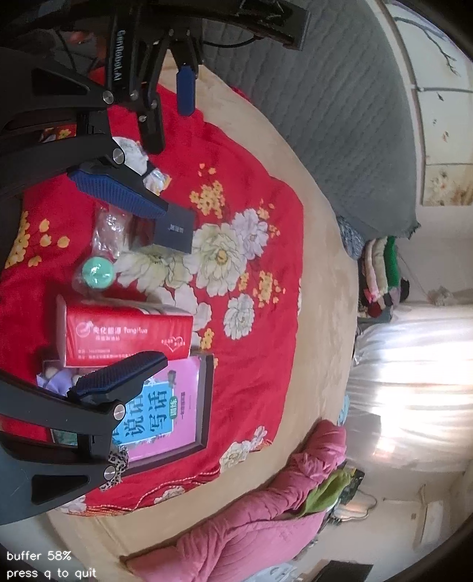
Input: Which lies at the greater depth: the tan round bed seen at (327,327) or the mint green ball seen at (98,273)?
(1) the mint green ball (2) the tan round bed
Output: 2
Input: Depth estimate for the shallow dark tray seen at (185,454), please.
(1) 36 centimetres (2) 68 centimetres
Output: 1
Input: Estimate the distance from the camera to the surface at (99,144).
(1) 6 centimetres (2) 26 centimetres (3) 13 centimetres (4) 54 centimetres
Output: 1
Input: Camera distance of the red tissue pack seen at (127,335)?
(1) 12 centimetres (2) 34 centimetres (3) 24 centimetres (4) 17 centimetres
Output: 3
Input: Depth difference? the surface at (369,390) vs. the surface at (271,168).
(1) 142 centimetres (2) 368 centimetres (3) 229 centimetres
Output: 1
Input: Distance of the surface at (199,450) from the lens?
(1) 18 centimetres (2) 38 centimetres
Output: 2
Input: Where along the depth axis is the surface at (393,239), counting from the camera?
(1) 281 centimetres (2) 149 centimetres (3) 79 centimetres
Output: 2
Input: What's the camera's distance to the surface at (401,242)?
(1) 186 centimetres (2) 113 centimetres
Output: 1
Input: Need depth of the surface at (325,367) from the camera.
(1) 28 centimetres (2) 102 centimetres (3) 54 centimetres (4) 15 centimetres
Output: 2
